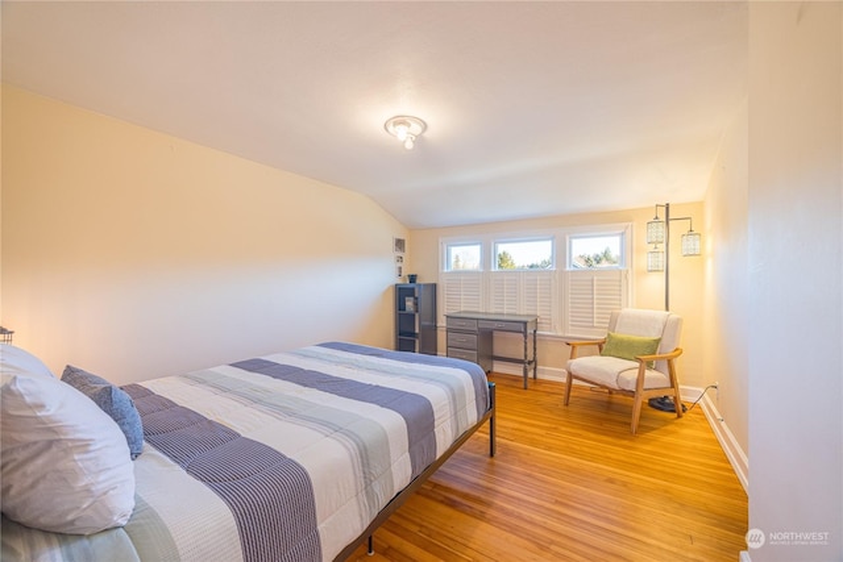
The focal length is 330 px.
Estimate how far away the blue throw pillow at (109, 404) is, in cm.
115.0
